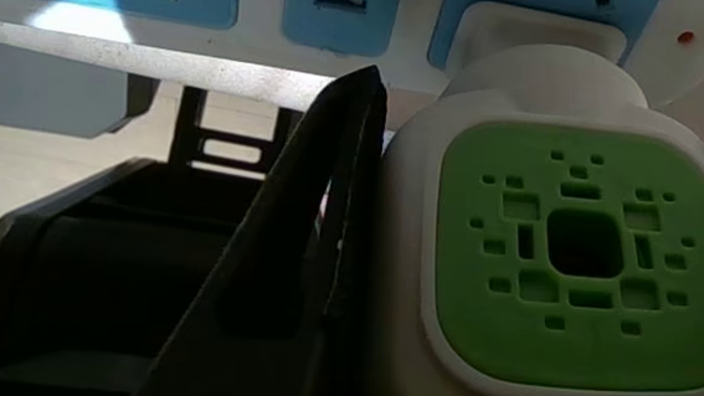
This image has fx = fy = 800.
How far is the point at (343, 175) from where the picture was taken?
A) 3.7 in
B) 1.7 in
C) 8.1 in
A
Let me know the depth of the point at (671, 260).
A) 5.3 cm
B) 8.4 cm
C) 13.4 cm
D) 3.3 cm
B
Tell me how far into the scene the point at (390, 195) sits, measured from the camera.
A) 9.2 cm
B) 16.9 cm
A
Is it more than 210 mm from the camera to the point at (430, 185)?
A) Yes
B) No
B
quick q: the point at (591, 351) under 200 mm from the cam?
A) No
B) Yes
B
